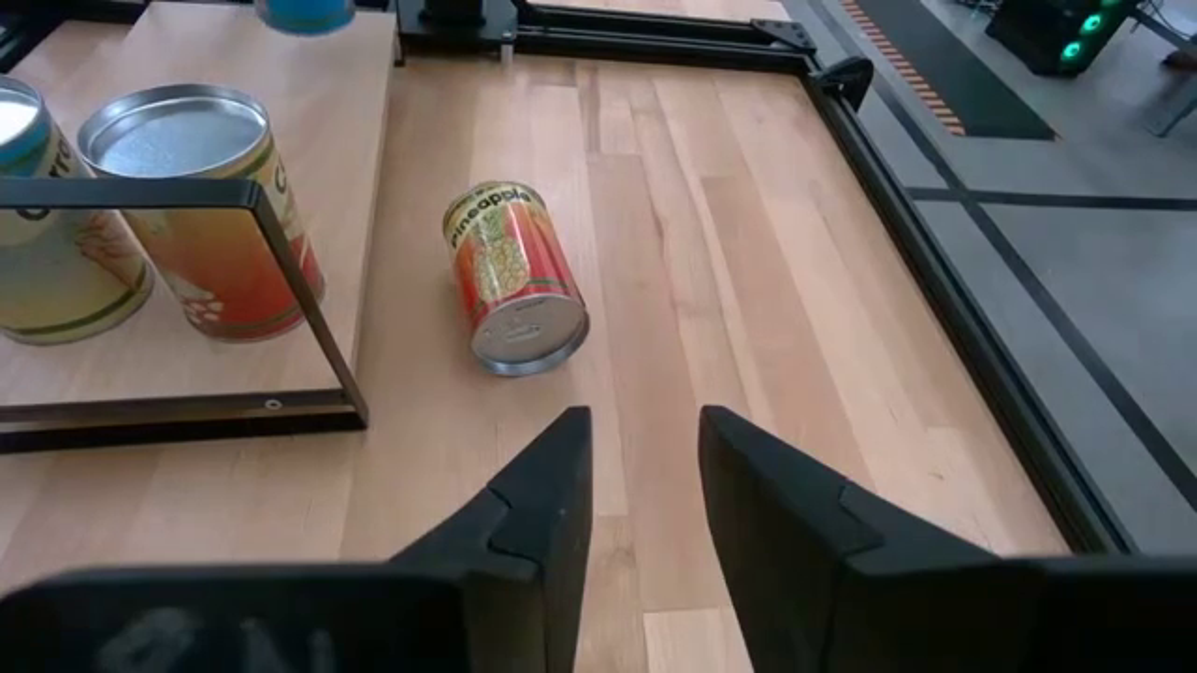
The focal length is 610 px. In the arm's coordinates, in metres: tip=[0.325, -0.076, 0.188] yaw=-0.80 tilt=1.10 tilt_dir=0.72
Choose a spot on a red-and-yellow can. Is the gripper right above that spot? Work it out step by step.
Red-and-yellow can: at (515, 281)
Going straight down, the gripper lands: below the picture
Gap right in the picture ≈ -0.042 m
Gap up in the picture ≈ 0.173 m
Picture right, in the arm's axes = (cos(yaw), sin(yaw)) = (cos(-0.80), sin(-0.80)) = (0.697, -0.717)
Picture up, in the arm's axes = (-sin(yaw), cos(yaw)) = (0.717, 0.697)
Move = gap right * picture right + gap up * picture up = -0.042 * (0.697, -0.717) + 0.173 * (0.717, 0.697) = (0.095, 0.151) m
Goal = tip + move = (0.325, -0.076) + (0.095, 0.151) = (0.420, 0.075) m
Length of the move = sqrt(0.095^2 + 0.151^2) = 0.178 m
Lined up (within 0.02 m)? 0.178 >= 0.02, so no
